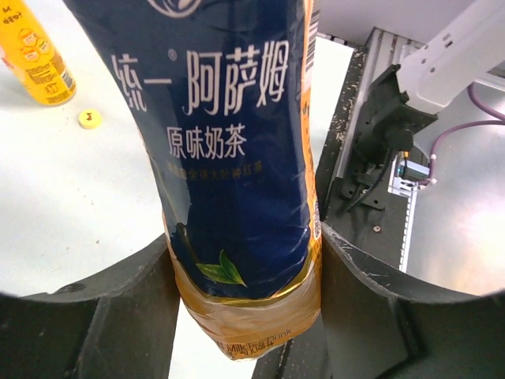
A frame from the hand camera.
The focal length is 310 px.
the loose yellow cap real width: 3.3 cm
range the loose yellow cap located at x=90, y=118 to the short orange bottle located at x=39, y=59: 9.7 cm
